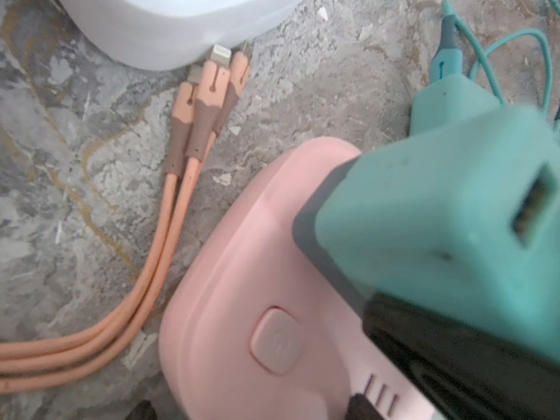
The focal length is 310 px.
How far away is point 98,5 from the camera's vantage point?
0.082 meters

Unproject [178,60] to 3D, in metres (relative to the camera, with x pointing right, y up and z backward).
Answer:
(-0.035, 0.046, -0.106)

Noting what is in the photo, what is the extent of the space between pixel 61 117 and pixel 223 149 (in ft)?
0.173

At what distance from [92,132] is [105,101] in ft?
0.036

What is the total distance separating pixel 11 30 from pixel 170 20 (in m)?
0.049

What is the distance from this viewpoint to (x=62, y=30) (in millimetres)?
96

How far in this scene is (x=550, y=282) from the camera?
0.048 meters

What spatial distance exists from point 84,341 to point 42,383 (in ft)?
0.047

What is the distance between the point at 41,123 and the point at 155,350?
7.4cm

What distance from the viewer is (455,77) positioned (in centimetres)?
16.2

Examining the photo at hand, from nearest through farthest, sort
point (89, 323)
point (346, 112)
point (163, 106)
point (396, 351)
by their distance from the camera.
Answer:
point (396, 351) → point (89, 323) → point (163, 106) → point (346, 112)

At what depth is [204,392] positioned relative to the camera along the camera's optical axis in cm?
7.5

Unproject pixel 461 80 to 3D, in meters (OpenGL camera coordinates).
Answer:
(0.084, 0.056, -0.162)

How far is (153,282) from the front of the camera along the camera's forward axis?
93 mm

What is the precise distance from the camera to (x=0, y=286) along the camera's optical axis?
77 millimetres

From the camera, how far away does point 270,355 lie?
0.084 m

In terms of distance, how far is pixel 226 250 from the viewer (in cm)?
8.5

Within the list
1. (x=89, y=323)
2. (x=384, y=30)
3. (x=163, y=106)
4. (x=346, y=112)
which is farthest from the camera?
(x=384, y=30)

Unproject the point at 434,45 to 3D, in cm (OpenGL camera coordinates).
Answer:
(9.0, 9.1, -20.3)

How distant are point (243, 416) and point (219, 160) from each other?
0.080 metres

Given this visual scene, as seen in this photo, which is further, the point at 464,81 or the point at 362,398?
the point at 464,81

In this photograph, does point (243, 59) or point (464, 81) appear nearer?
point (243, 59)
